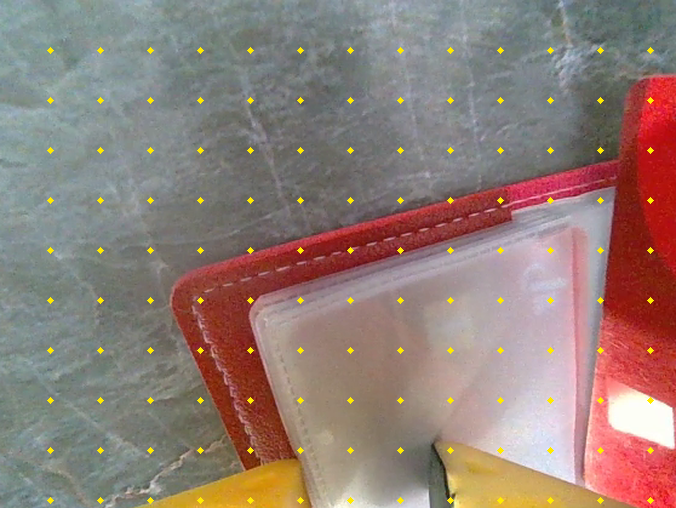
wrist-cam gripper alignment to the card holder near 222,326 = left 0.024 m; up 0.032 m
